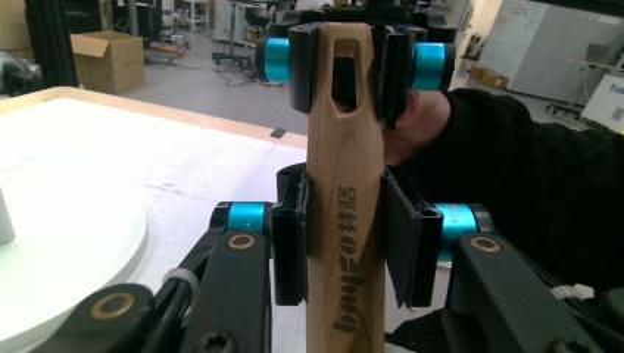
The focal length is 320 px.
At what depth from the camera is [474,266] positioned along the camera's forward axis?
0.204ft

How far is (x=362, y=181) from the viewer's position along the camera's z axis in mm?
84

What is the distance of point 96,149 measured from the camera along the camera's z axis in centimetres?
42.1

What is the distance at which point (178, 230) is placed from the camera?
31.7cm

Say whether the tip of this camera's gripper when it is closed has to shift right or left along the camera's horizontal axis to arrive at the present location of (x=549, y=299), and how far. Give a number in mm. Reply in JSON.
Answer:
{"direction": "right", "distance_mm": 30}

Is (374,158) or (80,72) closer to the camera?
(374,158)

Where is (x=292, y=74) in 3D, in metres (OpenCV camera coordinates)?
(-0.006, -0.030, 0.094)

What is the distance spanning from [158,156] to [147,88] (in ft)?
7.95

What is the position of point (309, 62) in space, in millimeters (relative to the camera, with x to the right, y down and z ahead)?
(-1, -32, 89)

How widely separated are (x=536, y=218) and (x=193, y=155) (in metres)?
0.41

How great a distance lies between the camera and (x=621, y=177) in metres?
0.23

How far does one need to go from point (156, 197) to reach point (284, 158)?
7.86 inches

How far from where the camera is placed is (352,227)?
0.280ft

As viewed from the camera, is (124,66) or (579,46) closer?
(124,66)

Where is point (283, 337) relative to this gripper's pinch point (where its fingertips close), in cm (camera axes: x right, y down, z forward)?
(-3.1, 11.3, 12.4)

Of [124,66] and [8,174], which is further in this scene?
[124,66]

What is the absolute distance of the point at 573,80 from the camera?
3.60 meters

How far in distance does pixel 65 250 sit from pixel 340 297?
0.894 feet

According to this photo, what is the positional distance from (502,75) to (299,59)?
4.66 metres

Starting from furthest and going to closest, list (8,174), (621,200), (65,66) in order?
(65,66) > (8,174) > (621,200)

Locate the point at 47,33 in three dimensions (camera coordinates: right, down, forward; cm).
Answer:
(-93.1, -50.5, 111.7)

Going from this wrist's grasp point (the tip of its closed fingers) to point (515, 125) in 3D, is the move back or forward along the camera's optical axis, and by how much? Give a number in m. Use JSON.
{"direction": "forward", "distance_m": 0.121}

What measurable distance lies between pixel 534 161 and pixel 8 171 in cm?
51.1

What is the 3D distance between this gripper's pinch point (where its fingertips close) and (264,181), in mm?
321

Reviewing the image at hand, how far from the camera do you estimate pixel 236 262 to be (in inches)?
2.47

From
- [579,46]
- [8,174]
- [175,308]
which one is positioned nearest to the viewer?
[175,308]

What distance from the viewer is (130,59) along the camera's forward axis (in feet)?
7.73
